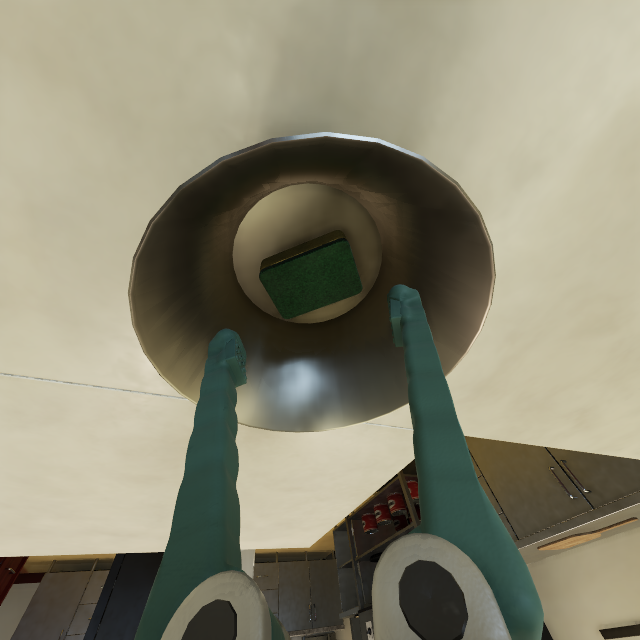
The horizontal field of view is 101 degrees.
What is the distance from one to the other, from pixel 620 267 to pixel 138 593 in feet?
7.101

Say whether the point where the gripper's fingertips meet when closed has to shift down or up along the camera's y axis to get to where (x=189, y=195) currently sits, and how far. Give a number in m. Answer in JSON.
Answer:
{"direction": "up", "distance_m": 0.065}

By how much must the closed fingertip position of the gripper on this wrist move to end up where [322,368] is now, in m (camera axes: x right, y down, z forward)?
(0.007, 0.054, 0.132)

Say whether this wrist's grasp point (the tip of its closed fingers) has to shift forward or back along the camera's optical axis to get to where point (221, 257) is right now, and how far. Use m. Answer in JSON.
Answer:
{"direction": "forward", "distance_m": 0.079}

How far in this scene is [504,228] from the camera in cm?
29.6

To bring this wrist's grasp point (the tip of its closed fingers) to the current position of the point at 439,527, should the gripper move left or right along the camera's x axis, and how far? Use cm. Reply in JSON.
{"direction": "right", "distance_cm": 2.6}

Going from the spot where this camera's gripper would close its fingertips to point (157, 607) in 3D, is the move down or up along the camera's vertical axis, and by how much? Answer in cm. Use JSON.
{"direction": "down", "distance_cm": 5.0}

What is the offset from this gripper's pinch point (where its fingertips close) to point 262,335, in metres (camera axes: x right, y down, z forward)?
(-0.063, 0.016, 0.132)

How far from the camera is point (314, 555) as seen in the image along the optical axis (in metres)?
4.668

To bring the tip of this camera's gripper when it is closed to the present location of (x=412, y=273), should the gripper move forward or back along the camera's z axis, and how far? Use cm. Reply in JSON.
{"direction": "forward", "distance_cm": 8.2}

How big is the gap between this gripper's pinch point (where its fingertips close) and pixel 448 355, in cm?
13.4

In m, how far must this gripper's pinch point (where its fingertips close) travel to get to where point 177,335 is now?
0.116

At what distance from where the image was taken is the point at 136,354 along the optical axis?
1.144ft

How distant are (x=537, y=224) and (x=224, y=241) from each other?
0.340 m

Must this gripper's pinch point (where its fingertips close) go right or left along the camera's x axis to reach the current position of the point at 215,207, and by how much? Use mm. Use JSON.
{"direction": "left", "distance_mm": 66}

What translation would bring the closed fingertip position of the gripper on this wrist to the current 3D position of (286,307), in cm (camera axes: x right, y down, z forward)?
(-3.2, -1.6, 11.1)

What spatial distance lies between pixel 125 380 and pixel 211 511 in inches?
15.88

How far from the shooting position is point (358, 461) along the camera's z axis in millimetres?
613

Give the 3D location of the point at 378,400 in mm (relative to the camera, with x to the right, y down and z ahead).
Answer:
(60, 83, 271)

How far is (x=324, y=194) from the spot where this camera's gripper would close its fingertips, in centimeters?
14.3
